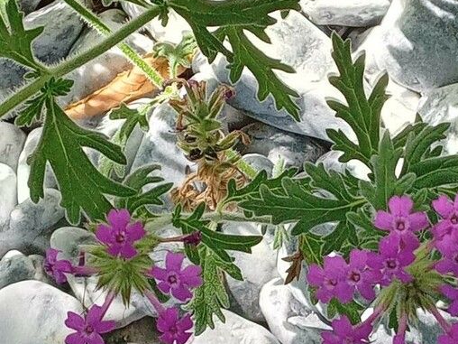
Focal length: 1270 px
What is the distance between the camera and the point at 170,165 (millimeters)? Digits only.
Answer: 413
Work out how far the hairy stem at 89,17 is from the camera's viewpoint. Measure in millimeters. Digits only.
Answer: 344
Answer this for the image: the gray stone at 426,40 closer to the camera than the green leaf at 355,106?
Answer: no
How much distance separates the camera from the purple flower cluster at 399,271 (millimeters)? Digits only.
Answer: 264
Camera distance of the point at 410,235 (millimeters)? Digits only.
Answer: 264
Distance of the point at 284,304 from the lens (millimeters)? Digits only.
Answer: 397
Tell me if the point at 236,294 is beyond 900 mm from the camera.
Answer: no
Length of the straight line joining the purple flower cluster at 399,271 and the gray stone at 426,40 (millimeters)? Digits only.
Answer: 142
